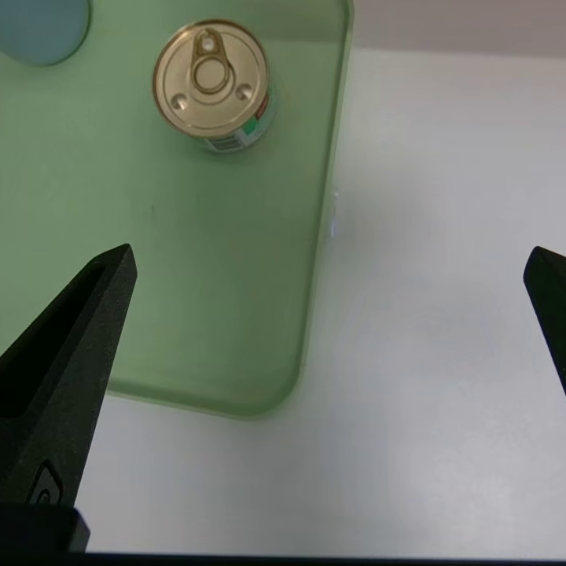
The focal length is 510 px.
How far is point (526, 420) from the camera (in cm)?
27.5
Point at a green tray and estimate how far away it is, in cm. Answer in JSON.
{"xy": [26, 167], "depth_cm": 33.6}
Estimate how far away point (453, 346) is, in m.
0.285
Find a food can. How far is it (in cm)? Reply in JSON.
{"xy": [215, 97], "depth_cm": 27.8}
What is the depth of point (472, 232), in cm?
28.7
